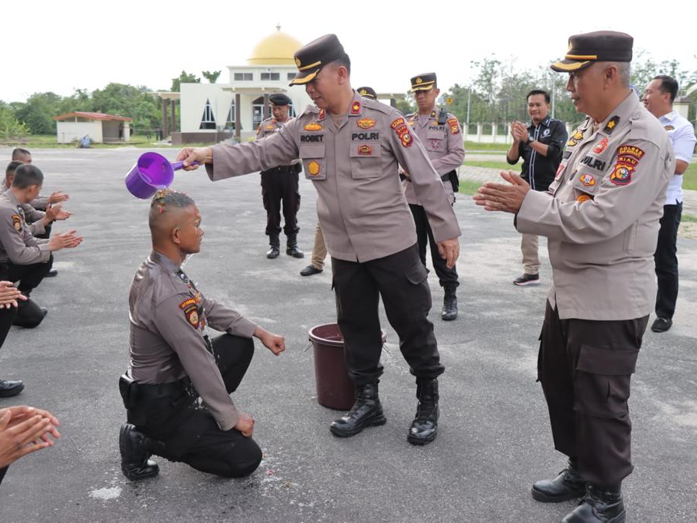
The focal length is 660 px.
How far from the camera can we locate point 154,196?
3.37 metres

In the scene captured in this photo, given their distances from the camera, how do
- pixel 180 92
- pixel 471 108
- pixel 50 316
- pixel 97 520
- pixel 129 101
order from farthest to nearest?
pixel 129 101 → pixel 471 108 → pixel 180 92 → pixel 50 316 → pixel 97 520

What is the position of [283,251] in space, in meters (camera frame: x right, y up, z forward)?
(-0.91, 0.13, 9.15)

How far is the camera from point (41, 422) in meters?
2.03

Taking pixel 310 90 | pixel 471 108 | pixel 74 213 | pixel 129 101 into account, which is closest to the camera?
pixel 310 90

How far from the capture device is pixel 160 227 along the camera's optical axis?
3.20 meters

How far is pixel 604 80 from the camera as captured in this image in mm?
2681

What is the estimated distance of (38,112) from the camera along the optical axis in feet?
231

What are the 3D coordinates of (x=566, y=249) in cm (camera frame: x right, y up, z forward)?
(94, 5, 283)

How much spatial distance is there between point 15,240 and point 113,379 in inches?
67.1

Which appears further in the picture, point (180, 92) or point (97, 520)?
point (180, 92)

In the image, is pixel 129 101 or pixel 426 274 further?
pixel 129 101

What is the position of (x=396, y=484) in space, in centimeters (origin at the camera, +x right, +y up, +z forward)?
(23, -109, 321)

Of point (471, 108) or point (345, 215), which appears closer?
point (345, 215)

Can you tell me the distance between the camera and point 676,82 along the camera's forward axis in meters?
5.30

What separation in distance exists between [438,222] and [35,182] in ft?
12.7

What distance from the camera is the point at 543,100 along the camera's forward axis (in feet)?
21.9

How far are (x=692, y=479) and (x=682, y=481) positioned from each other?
0.07 metres

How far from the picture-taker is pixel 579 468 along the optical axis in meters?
2.96

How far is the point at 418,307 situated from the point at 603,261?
47.2 inches

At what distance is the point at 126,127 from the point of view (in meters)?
60.8

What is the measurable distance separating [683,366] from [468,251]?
4.45 meters

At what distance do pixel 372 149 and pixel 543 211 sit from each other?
1.21m
